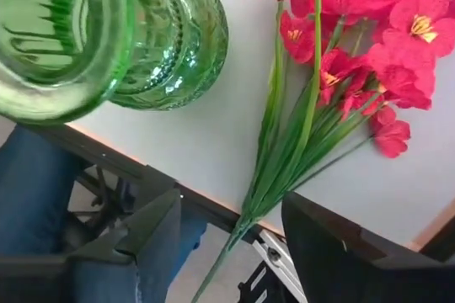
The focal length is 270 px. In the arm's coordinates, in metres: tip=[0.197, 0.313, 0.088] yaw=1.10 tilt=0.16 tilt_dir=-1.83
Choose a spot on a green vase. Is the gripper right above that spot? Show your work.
Green vase: pixel (165, 50)
Going straight down, the gripper lands at: (243, 130)
Gap right in the image ≈ -0.028 m
Gap up in the image ≈ 0.054 m
Image right, in the arm's axes = (cos(yaw), sin(yaw)) = (cos(1.10), sin(1.10)) = (0.454, 0.891)
Image up, in the arm's axes = (-sin(yaw), cos(yaw)) = (-0.891, 0.454)
Move = gap right · image right + gap up · image up = -0.028 · (0.454, 0.891) + 0.054 · (-0.891, 0.454) = (-0.061, 0.000) m
Target = tip + move = (0.197, 0.313) + (-0.061, 0.000) = (0.136, 0.313) m
Distance to move = √((-0.061)² + 0.000²) = 0.061 m
Lined up (within 0.02 m)? 0.061 ≥ 0.02, so no
